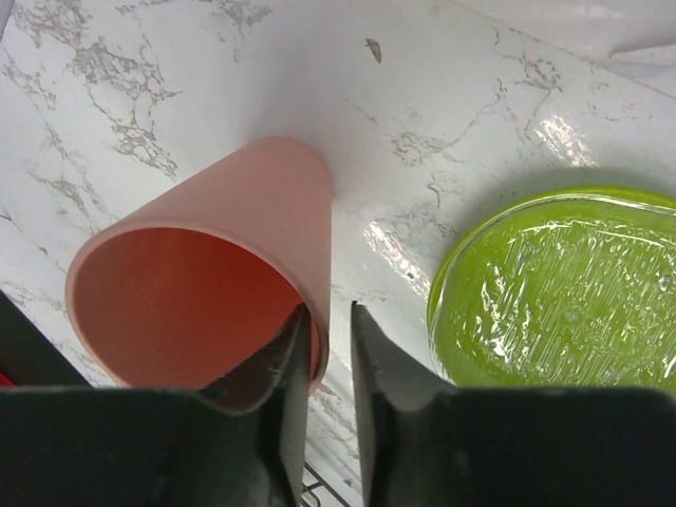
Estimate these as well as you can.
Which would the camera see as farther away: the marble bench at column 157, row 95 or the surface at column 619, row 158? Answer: The marble bench at column 157, row 95
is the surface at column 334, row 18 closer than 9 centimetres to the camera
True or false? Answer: False
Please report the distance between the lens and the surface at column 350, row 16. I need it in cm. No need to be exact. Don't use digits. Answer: Twenty centimetres
